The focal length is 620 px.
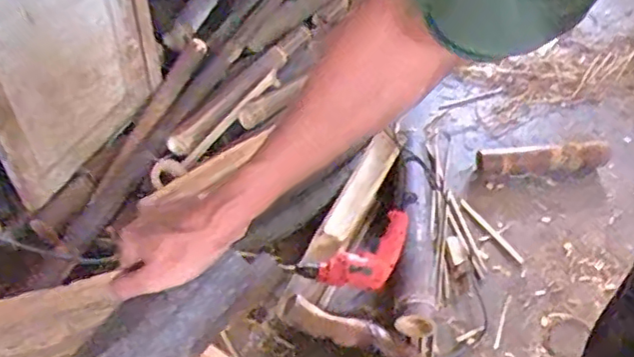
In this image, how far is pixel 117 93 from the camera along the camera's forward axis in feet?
4.51

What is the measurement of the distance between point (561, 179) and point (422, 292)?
1.735 ft

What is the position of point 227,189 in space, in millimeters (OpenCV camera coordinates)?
(-68, 9, 478)

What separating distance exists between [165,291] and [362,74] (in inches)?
9.33

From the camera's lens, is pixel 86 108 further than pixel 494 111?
No

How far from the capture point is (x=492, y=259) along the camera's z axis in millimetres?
1392

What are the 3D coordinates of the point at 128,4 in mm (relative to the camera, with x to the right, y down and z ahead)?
(-401, -370, 1361)

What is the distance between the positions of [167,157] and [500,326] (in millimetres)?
808

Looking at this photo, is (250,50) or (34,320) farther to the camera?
(250,50)

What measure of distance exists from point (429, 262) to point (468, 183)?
29.1cm

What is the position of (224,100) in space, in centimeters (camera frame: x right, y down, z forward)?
(-22.1, -18.5, 150.3)

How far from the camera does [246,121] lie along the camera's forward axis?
1595 mm

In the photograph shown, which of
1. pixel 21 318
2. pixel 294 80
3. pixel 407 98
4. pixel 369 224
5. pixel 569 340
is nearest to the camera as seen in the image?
pixel 407 98

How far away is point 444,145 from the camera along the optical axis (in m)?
1.63

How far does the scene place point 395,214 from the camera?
1307mm

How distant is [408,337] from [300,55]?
88.6 centimetres

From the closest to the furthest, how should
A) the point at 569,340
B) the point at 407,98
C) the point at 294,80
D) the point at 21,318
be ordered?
the point at 407,98, the point at 21,318, the point at 569,340, the point at 294,80

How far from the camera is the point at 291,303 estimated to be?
1.26 meters

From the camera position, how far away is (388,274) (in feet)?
4.31

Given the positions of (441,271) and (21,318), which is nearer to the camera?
(21,318)

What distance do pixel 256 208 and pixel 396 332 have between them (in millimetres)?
831

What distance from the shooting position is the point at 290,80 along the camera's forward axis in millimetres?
1673

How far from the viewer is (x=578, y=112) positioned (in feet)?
5.64
